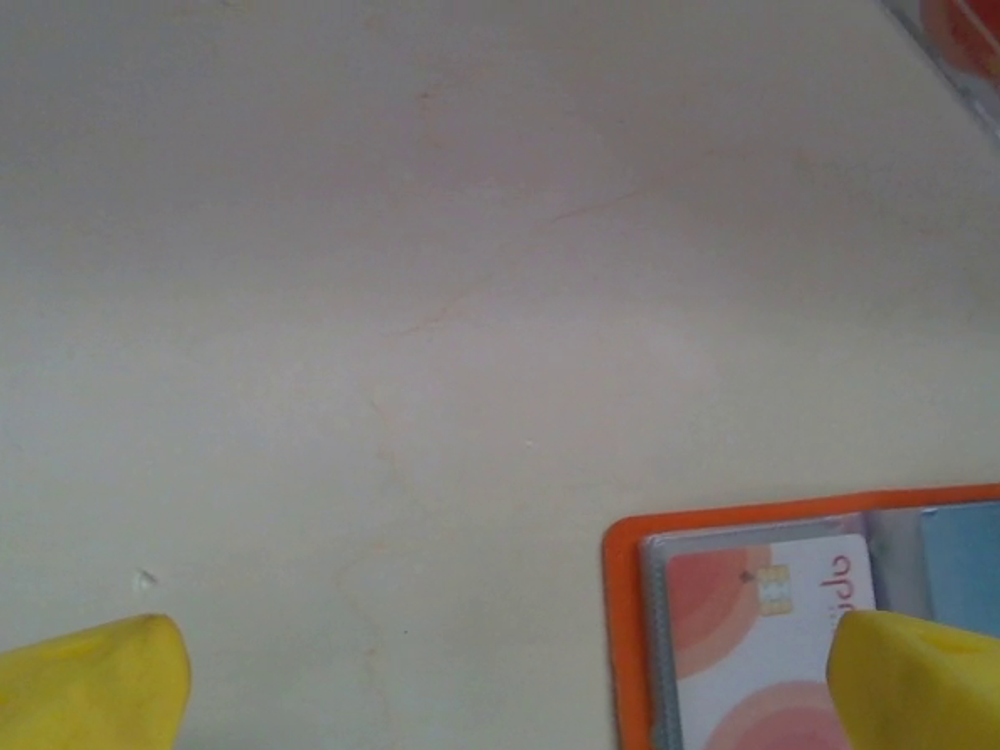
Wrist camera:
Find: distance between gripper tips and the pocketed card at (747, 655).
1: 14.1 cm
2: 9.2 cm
2
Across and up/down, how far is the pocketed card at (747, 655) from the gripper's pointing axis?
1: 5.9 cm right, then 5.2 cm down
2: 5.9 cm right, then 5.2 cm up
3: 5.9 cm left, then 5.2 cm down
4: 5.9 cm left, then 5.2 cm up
1
